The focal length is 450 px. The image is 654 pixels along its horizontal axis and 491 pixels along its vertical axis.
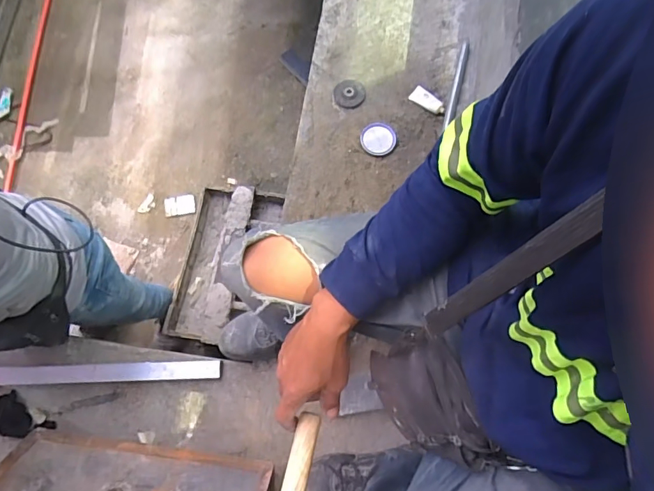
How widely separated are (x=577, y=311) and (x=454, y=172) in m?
0.18

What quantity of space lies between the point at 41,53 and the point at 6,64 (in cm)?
16.4

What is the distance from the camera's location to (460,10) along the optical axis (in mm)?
1260

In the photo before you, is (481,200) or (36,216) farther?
(36,216)

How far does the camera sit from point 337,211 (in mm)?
1153

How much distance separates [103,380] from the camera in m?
1.03

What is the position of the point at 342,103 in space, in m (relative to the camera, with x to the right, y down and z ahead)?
(0.045, -0.381, 1.208)

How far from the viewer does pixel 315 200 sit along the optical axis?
3.753 ft

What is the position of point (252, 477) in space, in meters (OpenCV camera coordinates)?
(-0.143, 0.451, 0.884)

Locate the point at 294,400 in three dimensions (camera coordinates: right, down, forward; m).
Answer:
(-0.036, 0.180, 0.525)

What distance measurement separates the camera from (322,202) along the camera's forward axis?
1.15 meters

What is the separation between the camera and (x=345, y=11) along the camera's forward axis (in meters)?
1.30

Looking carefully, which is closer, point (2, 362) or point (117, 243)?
point (2, 362)

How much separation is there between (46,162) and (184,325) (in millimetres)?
1149

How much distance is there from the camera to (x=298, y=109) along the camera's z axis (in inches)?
81.39

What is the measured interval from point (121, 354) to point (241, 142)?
116.0 centimetres

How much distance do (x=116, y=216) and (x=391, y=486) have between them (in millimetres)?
1682

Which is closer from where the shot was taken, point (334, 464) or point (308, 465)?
point (308, 465)

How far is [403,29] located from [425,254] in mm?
1023

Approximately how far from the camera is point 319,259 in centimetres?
55.0

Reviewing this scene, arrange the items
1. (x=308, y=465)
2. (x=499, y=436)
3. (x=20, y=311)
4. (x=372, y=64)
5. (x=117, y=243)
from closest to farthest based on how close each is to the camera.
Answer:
(x=499, y=436) < (x=308, y=465) < (x=20, y=311) < (x=372, y=64) < (x=117, y=243)

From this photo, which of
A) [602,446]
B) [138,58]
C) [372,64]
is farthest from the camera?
[138,58]

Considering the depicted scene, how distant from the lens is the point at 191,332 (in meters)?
1.47
